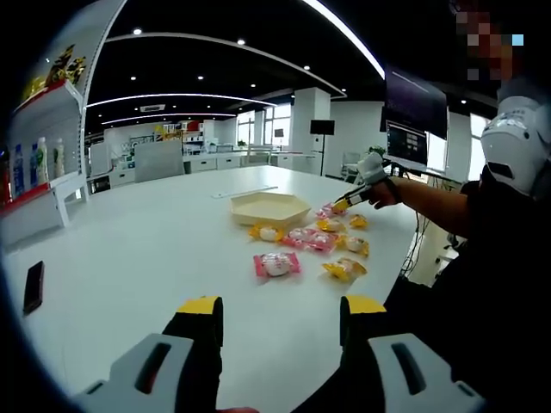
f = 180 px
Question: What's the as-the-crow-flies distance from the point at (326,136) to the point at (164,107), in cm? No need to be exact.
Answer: 579

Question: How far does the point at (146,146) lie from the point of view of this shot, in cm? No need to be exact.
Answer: 114

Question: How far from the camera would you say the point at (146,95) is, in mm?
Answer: 2998

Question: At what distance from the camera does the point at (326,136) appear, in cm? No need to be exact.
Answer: 512

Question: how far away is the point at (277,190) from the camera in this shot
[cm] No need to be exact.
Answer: 74

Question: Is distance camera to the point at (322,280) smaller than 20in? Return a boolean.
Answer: true

